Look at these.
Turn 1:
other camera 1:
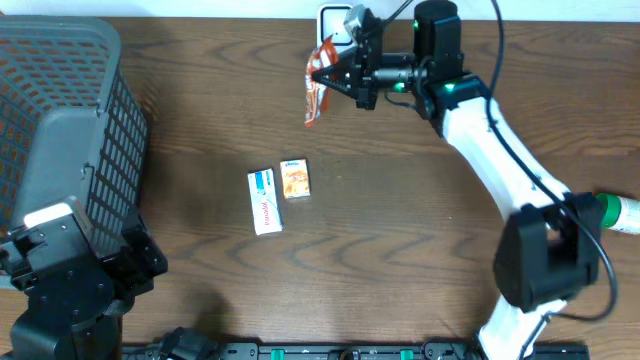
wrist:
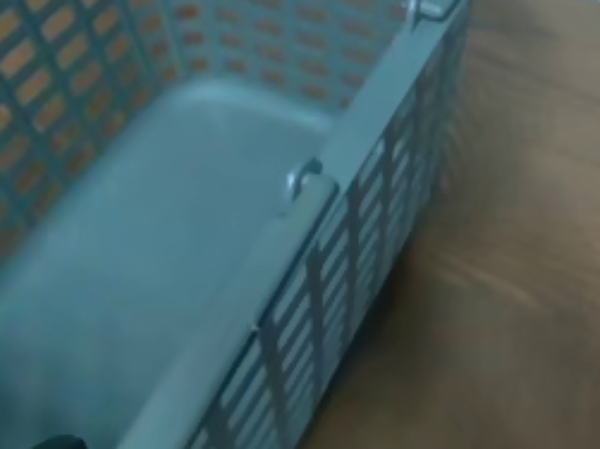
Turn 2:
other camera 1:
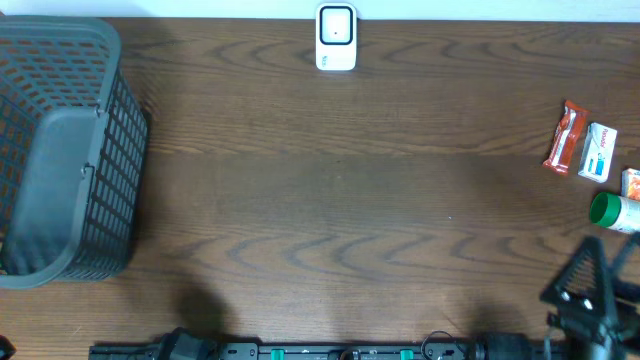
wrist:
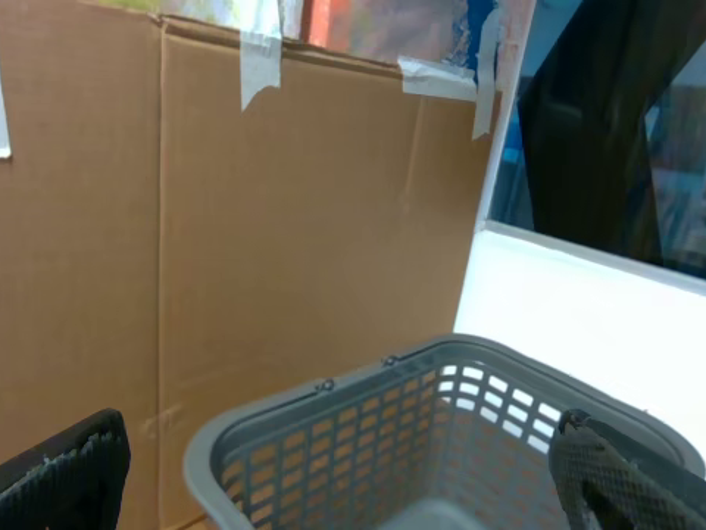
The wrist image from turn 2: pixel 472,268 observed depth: 36 in.
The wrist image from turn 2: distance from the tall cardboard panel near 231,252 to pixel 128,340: 6 in.
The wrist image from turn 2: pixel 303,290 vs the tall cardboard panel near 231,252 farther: Pixel 303,290.
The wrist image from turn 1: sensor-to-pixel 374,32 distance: 20 in.
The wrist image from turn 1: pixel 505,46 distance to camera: 26 in.
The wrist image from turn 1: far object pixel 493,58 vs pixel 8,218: Pixel 493,58.
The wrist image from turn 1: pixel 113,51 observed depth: 22 in.
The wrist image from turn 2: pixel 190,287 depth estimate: 20 in.
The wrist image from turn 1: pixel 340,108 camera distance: 23 in.
